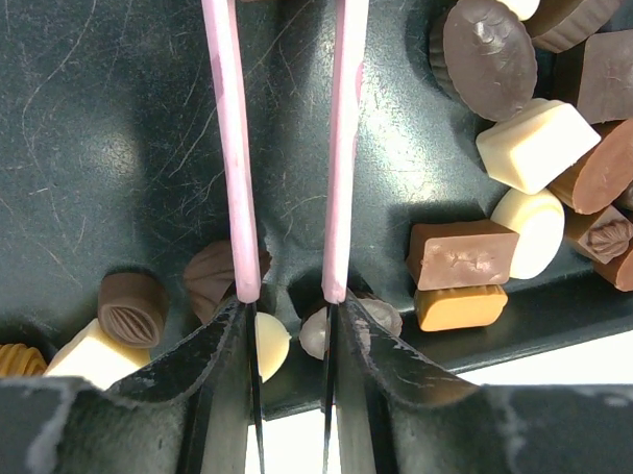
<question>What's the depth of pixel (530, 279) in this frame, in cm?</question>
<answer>19.1 cm</answer>
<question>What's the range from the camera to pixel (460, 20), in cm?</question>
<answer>12.1 cm</answer>
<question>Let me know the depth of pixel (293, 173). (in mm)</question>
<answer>145 mm</answer>
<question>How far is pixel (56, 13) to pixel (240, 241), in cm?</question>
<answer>7.4 cm</answer>
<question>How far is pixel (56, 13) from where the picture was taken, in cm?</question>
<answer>11.0 cm</answer>
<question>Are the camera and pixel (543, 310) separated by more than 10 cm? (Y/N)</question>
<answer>Y</answer>
